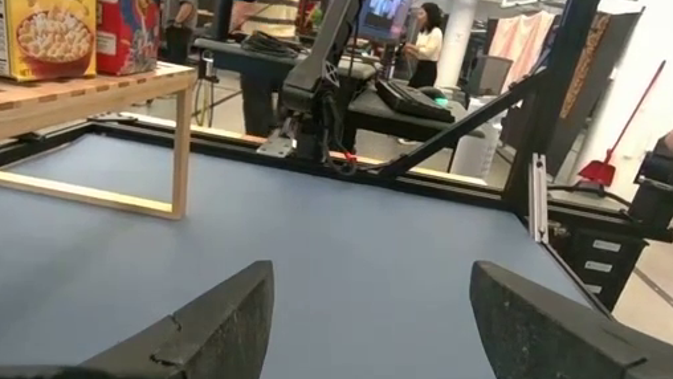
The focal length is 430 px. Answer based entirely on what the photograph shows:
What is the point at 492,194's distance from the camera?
29.50 inches

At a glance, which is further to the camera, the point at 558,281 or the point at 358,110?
the point at 358,110

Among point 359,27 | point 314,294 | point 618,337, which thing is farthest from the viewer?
point 359,27

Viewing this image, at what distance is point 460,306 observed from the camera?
42.4 cm

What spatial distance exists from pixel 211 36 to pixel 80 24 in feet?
3.23

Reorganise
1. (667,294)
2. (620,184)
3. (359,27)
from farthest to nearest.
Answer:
(620,184), (667,294), (359,27)

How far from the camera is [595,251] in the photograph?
0.73 metres

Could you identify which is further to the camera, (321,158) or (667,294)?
(667,294)

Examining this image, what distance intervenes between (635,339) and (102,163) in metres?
0.66

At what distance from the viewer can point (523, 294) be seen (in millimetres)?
83

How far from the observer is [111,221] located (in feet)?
1.50

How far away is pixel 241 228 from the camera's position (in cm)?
49.7

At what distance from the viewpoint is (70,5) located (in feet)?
0.88

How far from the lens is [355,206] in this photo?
0.62 m

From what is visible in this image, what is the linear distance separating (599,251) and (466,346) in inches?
19.45

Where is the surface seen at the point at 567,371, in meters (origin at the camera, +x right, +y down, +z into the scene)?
(0.037, 0.030, 0.068)

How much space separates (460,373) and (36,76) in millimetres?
355

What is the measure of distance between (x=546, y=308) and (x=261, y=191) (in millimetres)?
557

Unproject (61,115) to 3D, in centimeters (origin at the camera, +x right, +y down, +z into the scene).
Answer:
(-16.1, -4.3, 25.1)

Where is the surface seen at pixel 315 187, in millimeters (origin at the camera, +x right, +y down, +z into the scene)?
(-32, -3, 667)

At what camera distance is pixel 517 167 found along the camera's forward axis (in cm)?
70.5

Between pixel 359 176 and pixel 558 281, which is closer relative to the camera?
pixel 558 281

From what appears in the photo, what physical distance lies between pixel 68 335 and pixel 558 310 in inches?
12.84
